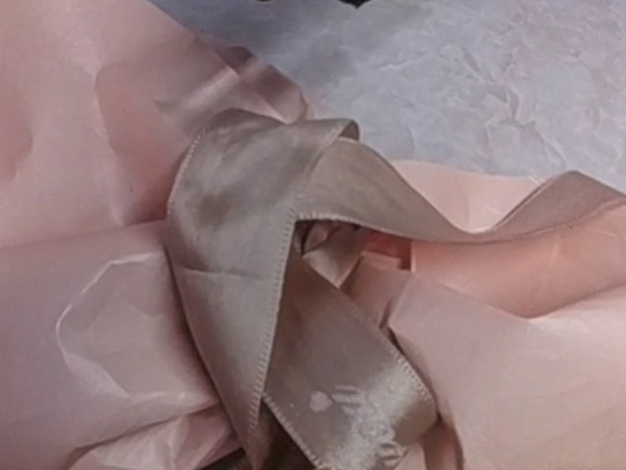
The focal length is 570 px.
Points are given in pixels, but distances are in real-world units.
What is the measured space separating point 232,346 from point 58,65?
91 mm

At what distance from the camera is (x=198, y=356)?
112 mm

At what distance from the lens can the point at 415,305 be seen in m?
0.109

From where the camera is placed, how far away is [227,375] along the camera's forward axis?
10.3 centimetres

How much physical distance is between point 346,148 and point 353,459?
0.062 m

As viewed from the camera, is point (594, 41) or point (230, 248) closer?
point (230, 248)

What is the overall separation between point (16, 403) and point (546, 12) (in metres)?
0.368

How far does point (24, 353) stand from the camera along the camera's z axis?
9.6cm

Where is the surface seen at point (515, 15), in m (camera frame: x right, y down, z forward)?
(0.128, -0.139, 0.326)

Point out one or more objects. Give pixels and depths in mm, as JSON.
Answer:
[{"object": "ribbon", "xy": [264, 306], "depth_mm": 100}]

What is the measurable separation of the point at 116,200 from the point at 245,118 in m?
0.042

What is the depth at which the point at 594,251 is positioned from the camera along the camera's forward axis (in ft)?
0.476

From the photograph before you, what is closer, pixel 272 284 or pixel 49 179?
pixel 272 284

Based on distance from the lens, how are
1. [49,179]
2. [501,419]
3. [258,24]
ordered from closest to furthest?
[501,419] → [49,179] → [258,24]

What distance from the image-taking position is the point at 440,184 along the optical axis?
0.532 feet

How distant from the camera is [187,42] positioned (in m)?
0.147

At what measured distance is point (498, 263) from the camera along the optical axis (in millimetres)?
147

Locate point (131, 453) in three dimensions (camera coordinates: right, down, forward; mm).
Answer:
(-36, 43, 104)
